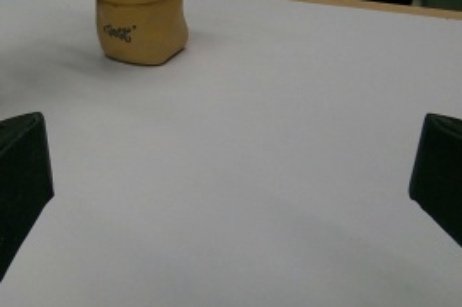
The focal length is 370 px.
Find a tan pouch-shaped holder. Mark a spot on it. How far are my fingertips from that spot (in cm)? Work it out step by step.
Where the fingertips would meet: pixel (225, 131), depth ≈ 11.2 cm
Tan pouch-shaped holder: pixel (143, 33), depth ≈ 31.5 cm
Forward = object depth - fingertip depth = 31.5 - 11.2 = 20.3 cm
Right of the fingertips ≈ -5.4 cm
Down from the fingertips ≈ -7.2 cm
Total distance = sqrt(forward^2 + right^2 + down^2) = sqrt(20.3^2 + (-5.4)^2 + (-7.2)^2) = 22.2 cm
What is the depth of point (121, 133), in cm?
25.1
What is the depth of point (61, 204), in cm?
19.9
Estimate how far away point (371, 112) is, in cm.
24.5
